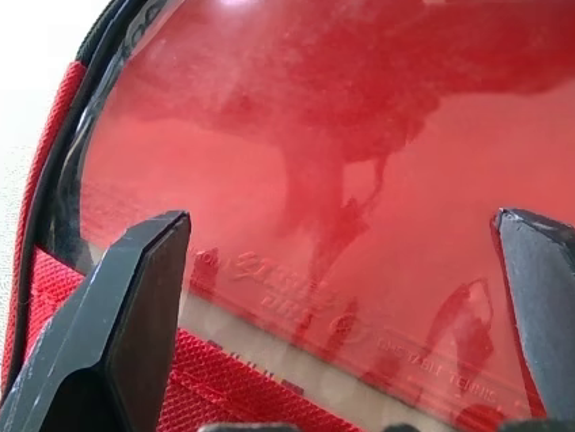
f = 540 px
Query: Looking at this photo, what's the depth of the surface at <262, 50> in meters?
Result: 0.15m
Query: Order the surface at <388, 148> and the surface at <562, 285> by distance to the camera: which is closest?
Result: The surface at <562, 285>
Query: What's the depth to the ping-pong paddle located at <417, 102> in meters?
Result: 0.14m
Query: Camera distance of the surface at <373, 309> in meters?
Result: 0.13m
